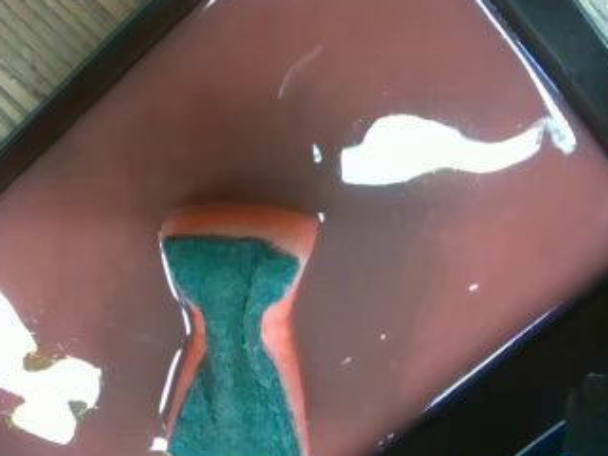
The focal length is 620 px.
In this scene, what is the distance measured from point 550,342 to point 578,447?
0.487ft

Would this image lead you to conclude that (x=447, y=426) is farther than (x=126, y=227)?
Yes

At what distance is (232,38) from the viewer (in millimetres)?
201

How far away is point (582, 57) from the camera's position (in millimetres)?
189

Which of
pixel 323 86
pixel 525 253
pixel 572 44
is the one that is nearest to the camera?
pixel 572 44

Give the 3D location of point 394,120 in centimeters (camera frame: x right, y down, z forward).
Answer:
(3.1, -3.8, 21.4)

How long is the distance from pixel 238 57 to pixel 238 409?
0.392 ft

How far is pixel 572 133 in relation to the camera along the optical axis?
0.722 ft

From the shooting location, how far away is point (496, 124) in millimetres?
217

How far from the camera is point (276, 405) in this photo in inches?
8.55

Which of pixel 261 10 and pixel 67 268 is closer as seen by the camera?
pixel 261 10

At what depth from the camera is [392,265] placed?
232 mm

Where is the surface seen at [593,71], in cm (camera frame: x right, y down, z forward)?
(8.8, -4.8, 19.0)

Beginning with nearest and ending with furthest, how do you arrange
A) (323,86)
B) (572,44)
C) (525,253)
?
(572,44), (323,86), (525,253)

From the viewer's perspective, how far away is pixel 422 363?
0.245 m

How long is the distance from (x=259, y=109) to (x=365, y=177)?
0.147ft

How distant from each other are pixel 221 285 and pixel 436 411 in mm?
108

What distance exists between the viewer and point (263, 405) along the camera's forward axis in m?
0.216

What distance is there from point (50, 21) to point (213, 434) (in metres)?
0.151

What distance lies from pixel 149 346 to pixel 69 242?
1.96 inches

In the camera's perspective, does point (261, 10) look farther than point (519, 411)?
No

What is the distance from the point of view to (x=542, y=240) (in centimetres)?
23.2

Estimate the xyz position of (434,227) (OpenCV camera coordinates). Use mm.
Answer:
(47, -1, 228)
